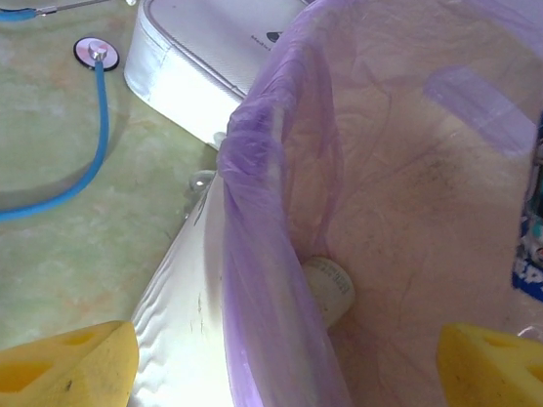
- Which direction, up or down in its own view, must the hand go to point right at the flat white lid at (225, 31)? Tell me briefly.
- Up, in the image.
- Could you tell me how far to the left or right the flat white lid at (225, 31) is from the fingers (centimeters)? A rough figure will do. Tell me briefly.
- Should be 7 cm to the left.
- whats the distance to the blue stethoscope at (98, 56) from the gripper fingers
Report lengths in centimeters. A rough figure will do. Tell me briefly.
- About 42 cm from the blue stethoscope at (98, 56).
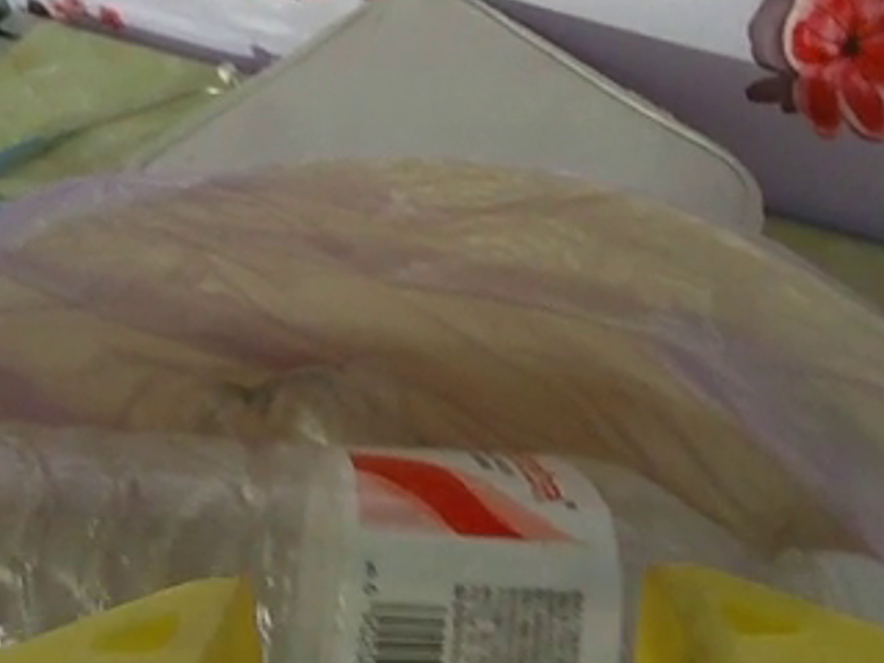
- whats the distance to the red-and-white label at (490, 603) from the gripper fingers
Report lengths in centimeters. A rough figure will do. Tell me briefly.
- About 9 cm from the red-and-white label at (490, 603).
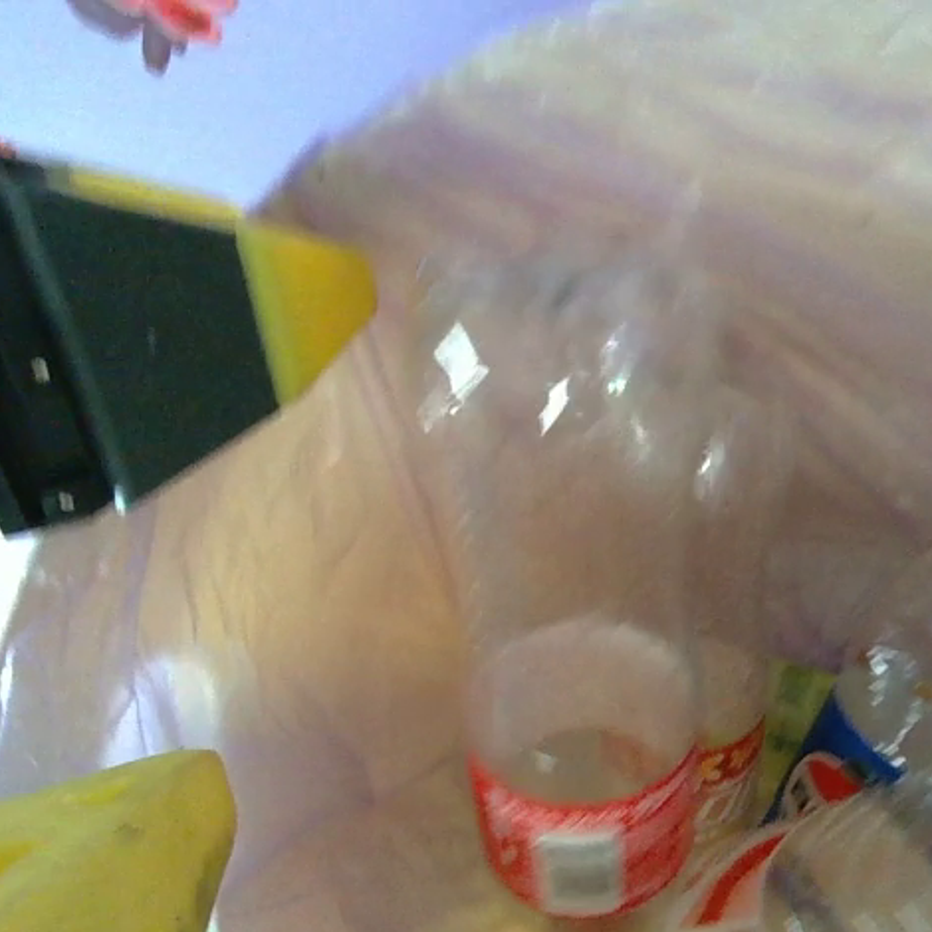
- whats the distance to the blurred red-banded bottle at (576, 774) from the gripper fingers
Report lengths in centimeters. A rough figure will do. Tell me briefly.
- About 10 cm from the blurred red-banded bottle at (576, 774).
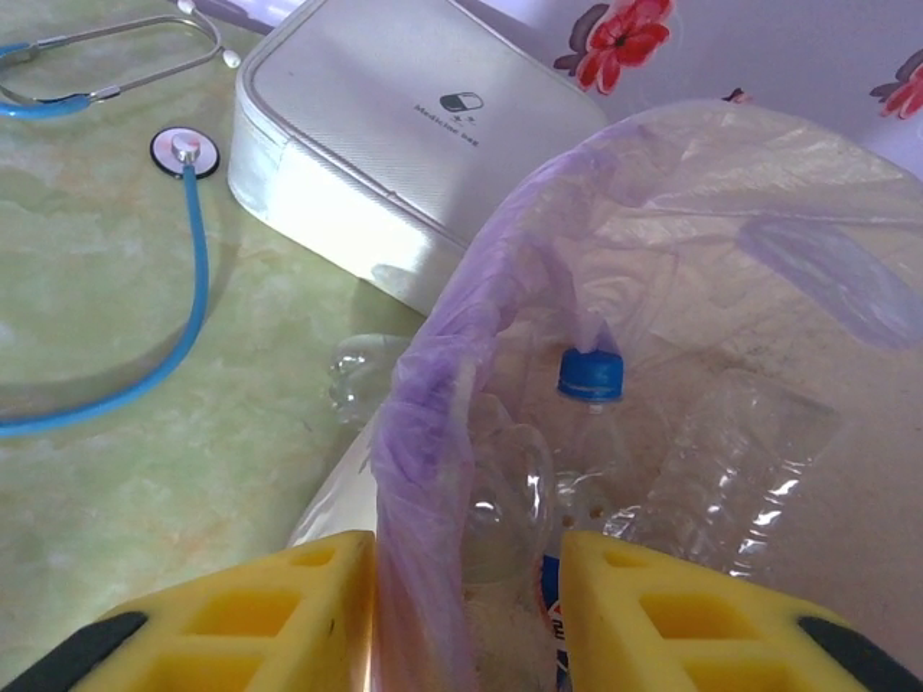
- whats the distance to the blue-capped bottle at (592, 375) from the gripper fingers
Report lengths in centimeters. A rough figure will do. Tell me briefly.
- About 19 cm from the blue-capped bottle at (592, 375).
